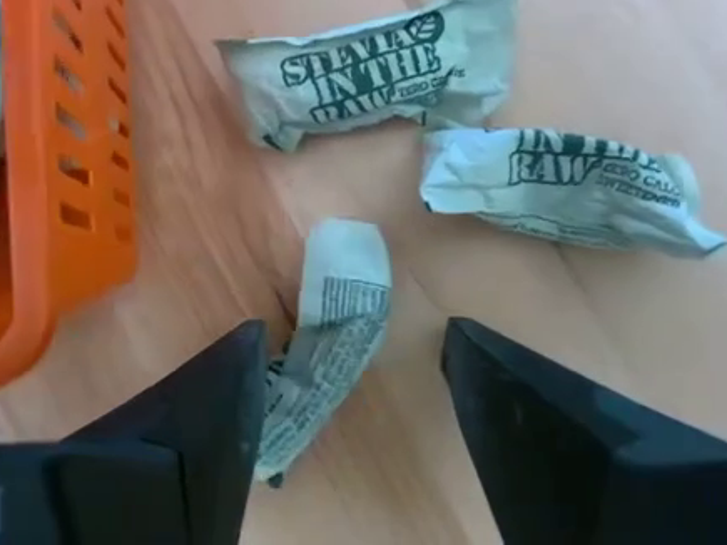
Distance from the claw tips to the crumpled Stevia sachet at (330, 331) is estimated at 0.4 inches.
